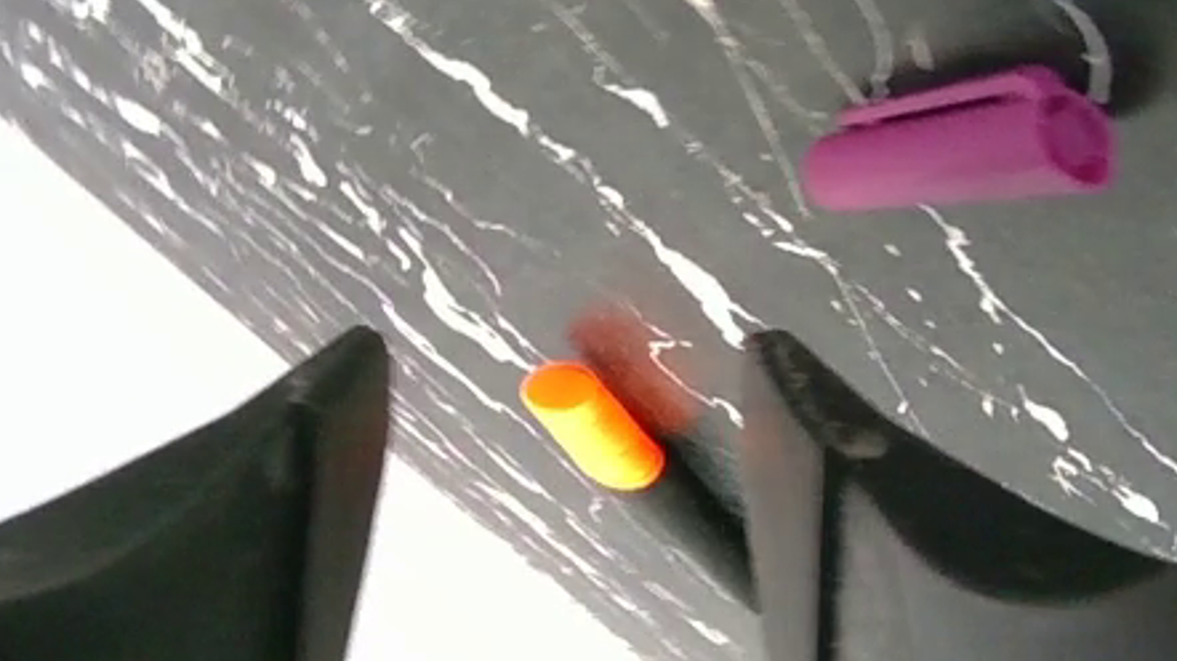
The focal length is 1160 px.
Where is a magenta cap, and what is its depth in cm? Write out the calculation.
Pixel: (997, 137)
Edge pixels: (950, 85), (961, 202)
Apparent size = √((961 - 950)² + (202 - 85)²) = 118 px
Actual size ≈ 1.4 cm
Depth = focal length × actual size / apparent size = 1160 × 1.4 / 118 = 13.8 cm
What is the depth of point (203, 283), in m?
0.54
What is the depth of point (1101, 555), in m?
0.07
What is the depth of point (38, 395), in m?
0.54
